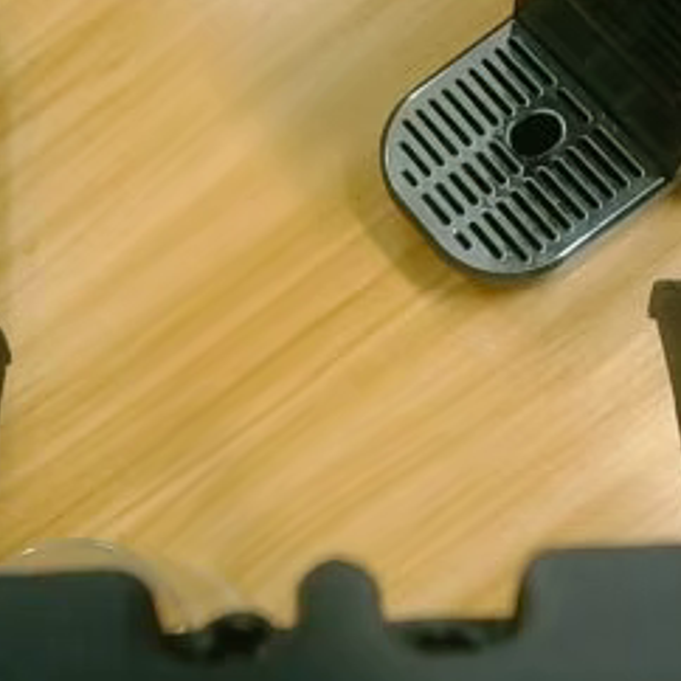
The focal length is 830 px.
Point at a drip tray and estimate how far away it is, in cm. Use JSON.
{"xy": [505, 164], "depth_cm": 29.3}
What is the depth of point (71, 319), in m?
0.329
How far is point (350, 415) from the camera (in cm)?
30.6
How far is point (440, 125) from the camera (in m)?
0.298
